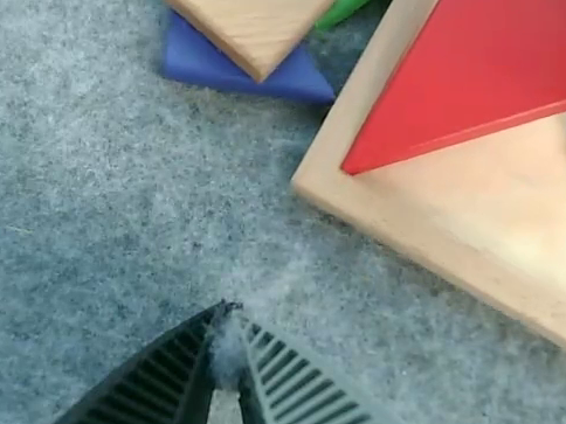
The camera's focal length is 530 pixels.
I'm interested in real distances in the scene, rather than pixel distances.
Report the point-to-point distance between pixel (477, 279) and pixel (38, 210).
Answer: 11.6 cm
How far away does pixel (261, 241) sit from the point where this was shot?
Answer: 14.2 cm
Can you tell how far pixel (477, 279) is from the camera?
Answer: 14.0 cm
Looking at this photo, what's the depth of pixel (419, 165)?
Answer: 14.8 cm
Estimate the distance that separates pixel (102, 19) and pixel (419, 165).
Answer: 9.6 cm
